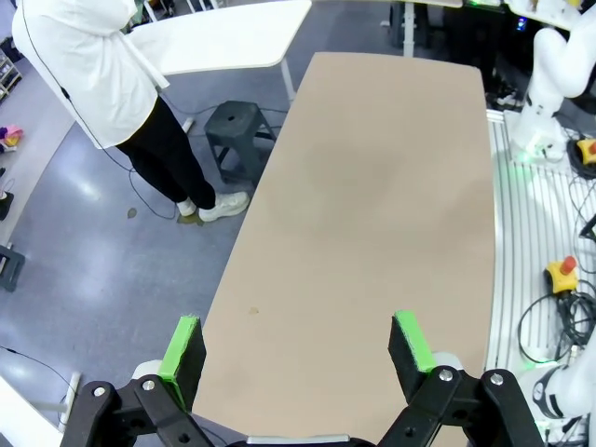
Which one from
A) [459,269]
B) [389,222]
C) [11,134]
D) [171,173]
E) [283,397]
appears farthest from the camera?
[11,134]

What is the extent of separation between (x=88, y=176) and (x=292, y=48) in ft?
6.693

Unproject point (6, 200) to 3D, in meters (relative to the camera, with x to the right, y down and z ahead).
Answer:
(-2.920, -0.290, 2.469)

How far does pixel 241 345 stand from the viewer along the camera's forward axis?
2.235 ft

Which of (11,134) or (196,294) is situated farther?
(11,134)

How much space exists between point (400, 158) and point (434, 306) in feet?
1.287

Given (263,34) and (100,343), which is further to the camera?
(100,343)

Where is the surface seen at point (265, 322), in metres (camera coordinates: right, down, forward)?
(-0.066, 0.198, 0.698)

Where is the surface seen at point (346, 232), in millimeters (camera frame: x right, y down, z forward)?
(114, 6, 765)

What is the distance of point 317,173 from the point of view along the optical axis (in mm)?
859

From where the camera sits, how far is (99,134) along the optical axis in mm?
1065

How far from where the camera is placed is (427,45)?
2312mm

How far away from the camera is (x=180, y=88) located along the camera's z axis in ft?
8.801

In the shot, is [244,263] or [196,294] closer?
[244,263]

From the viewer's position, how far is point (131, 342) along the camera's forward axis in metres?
1.676

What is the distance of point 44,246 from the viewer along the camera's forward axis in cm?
216.6

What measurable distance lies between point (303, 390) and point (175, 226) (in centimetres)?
160.8

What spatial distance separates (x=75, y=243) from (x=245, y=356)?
208.5 centimetres

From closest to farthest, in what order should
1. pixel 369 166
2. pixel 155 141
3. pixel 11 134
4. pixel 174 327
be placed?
pixel 369 166
pixel 155 141
pixel 174 327
pixel 11 134

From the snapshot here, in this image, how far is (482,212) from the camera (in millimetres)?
723

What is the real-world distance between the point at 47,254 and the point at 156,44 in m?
1.804

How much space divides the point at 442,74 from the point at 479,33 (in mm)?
1073

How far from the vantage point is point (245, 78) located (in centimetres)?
255.7
